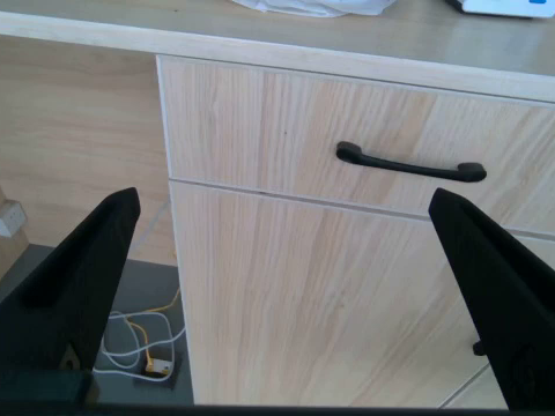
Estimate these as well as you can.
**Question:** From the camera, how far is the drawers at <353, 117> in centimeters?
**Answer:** 32.4

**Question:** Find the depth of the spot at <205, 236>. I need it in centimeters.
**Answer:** 44.8

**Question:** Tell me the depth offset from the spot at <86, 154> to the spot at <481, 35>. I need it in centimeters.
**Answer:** -71.0

